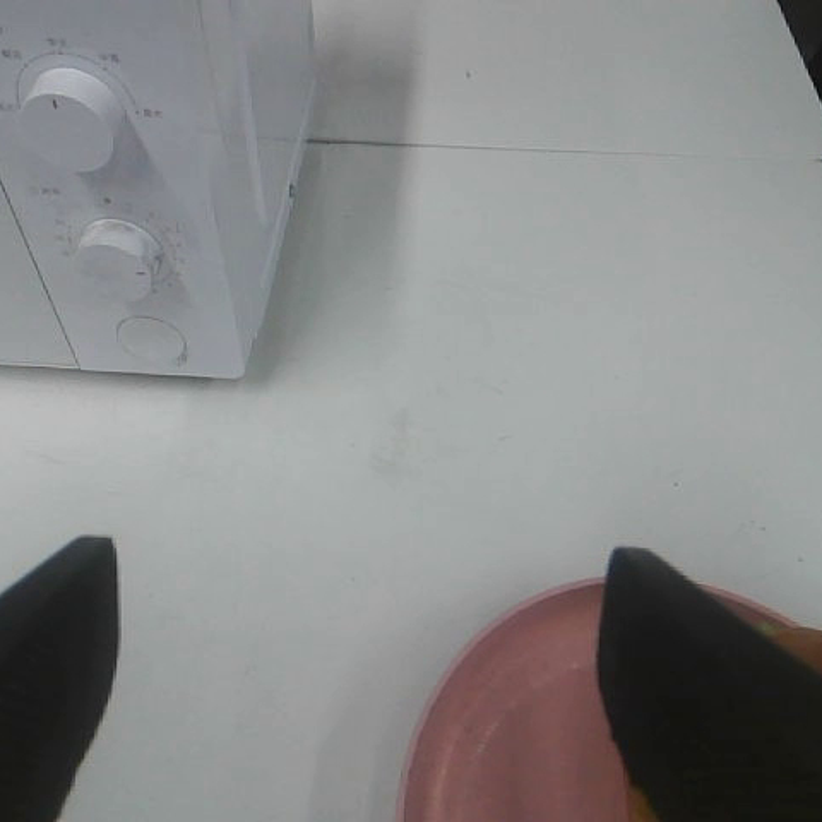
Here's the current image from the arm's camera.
Input: Which gripper-frame move puts the fingers right at the pink plate at <506, 738>? A rough figure will do. Don't use digits.
Output: right: two inches; down: seven inches; forward: seven inches
